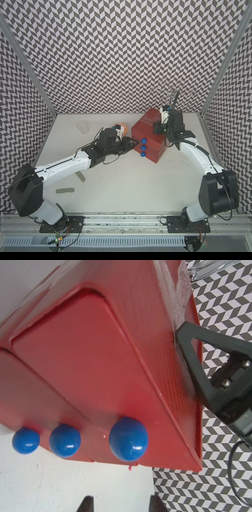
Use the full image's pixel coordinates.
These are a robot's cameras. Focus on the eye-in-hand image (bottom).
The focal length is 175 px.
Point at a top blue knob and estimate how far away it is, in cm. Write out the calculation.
Location: (128, 439)
Edge pixels: (118, 458), (139, 421)
Span in pixels = √((139 - 118)² + (458 - 421)²) = 43 px
True span ≈ 3.0 cm
Distance from the camera = focal length · true span / span in pixels = 175 · 3.0 / 43 = 12.2 cm
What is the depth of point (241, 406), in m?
0.151
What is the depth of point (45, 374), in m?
0.112
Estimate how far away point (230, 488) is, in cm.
52.7
